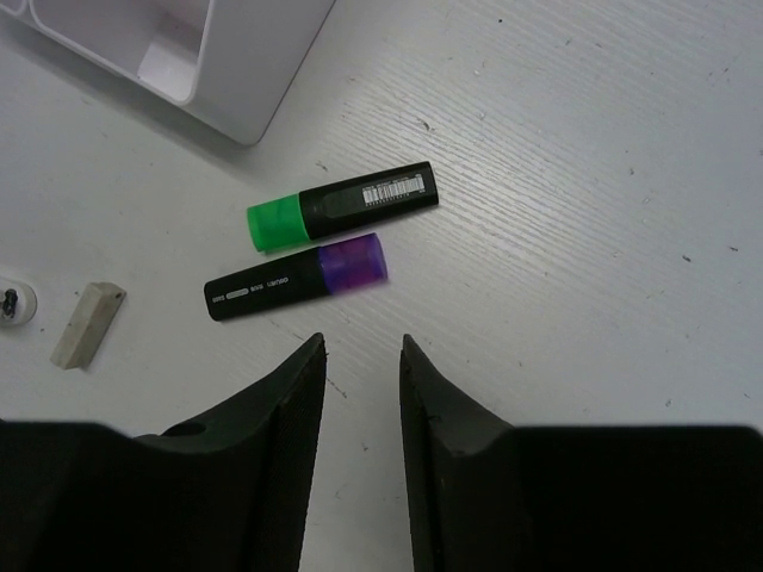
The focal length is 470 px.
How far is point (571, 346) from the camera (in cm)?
24.2
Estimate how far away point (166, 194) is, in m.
0.282
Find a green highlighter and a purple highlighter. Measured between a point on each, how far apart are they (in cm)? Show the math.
Green highlighter: at (311, 215), depth ~ 25.0 cm
Purple highlighter: at (324, 271), depth ~ 25.0 cm
Offset across the image ~ 3.1 cm
Depth offset = 25.0 - 25.0 = 0.0 cm
Total distance = sqrt(offset across the image**2 + depth offset**2) = sqrt(3.1**2 + 0.0**2) = 3.1 cm
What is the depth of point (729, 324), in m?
0.229
